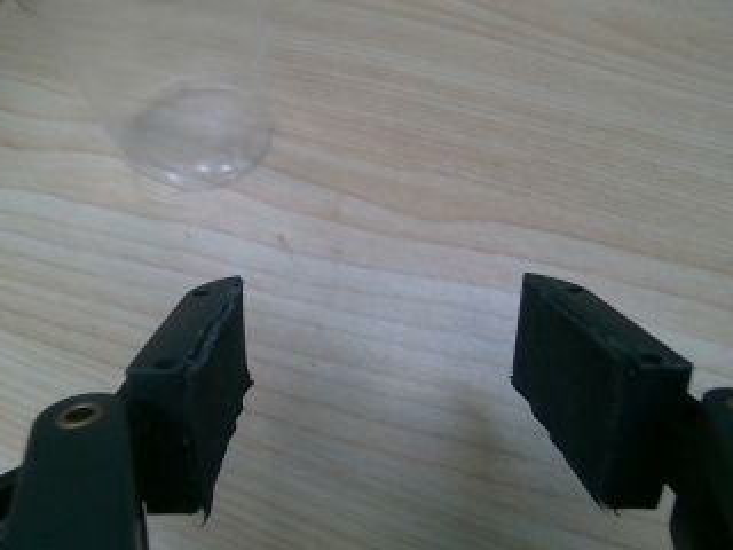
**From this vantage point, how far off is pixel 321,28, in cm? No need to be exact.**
It's about 19 cm away.

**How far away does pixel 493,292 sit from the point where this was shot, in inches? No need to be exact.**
It's roughly 5 in from the lens.

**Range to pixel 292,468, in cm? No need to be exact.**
11 cm.

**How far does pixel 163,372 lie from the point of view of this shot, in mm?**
Roughly 62 mm from the viewpoint.

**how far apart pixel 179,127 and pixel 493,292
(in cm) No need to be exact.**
It's about 10 cm.

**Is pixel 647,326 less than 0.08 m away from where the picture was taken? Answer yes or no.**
No

